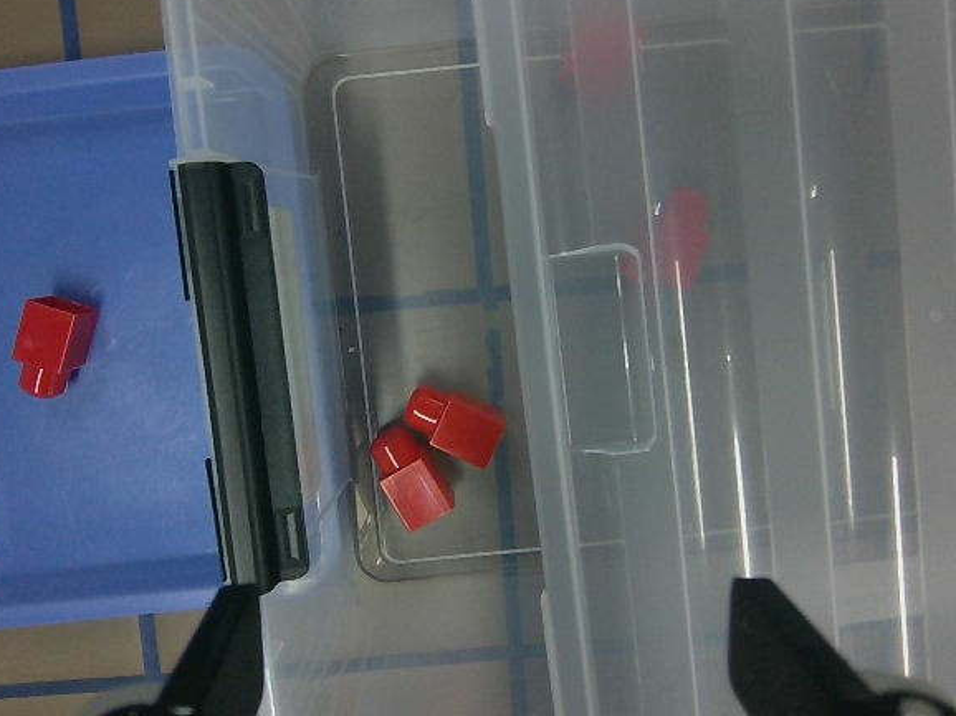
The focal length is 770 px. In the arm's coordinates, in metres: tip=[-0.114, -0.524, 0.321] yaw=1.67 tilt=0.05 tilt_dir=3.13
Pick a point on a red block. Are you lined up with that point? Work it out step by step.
Red block: at (465, 427)
Spot straight below the gripper: (453, 389)
Gap right in the picture: about 0.006 m
Gap up in the picture: about -0.020 m
Picture right, in the arm's axes = (cos(yaw), sin(yaw)) = (cos(1.67), sin(1.67)) = (-0.099, 0.995)
Picture up, in the arm's axes = (-sin(yaw), cos(yaw)) = (-0.995, -0.099)
Move = gap right * picture right + gap up * picture up = 0.006 * (-0.099, 0.995) + (-0.020) * (-0.995, -0.099) = (0.019, 0.008) m
Goal = tip + move = (-0.114, -0.524) + (0.019, 0.008) = (-0.095, -0.516) m
Distance to move = sqrt(0.019^2 + 0.008^2) = 0.021 m
Lined up (within 0.02 m)? 0.021 >= 0.02, so no
